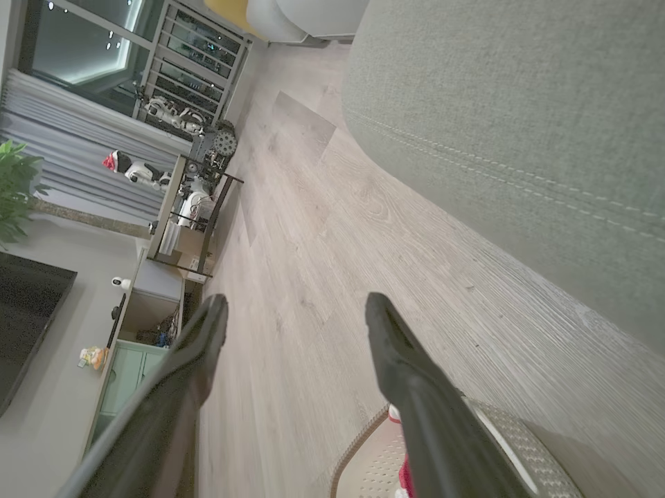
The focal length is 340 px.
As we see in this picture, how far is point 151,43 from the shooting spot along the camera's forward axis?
3169mm

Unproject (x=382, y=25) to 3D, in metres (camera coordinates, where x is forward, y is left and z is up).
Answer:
(0.390, -0.055, 0.249)

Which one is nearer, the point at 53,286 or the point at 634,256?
the point at 634,256

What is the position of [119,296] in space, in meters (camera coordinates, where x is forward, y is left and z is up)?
(2.447, 1.605, -0.362)

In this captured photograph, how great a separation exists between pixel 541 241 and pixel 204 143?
3.257m

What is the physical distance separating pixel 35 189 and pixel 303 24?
3281 millimetres

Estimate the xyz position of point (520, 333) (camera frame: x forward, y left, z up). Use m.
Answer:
(0.527, -0.267, -0.121)

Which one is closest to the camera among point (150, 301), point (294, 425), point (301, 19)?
point (294, 425)

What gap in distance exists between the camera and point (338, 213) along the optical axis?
1.091 meters

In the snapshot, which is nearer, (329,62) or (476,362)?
(476,362)

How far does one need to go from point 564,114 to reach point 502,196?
0.229ft

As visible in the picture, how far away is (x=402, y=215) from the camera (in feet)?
2.700

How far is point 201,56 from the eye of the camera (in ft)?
10.984

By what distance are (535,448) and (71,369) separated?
7.594 ft

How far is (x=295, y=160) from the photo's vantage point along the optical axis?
1583 millimetres

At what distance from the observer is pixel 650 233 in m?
0.182

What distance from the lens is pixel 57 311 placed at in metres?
2.074

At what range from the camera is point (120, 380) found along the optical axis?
1.576m

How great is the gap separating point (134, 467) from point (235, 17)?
3.036m

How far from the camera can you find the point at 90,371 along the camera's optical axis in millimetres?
1901

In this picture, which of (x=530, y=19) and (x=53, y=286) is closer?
(x=530, y=19)

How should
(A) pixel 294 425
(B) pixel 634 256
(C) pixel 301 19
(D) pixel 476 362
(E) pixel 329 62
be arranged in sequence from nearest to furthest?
(B) pixel 634 256
(D) pixel 476 362
(A) pixel 294 425
(C) pixel 301 19
(E) pixel 329 62

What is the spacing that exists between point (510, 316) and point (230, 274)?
1.672m
